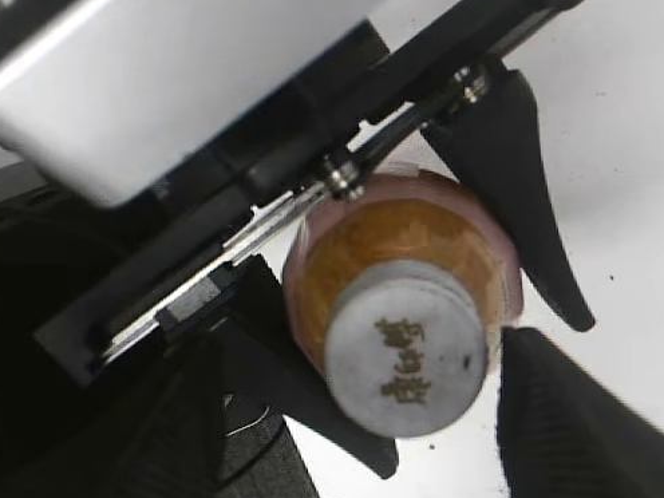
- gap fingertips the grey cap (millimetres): 12
